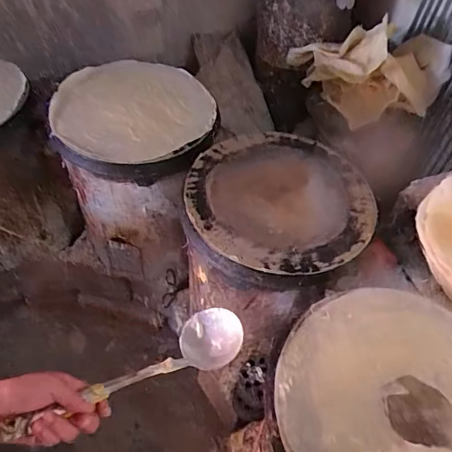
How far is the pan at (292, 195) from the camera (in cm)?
89.6
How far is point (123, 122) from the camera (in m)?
1.020
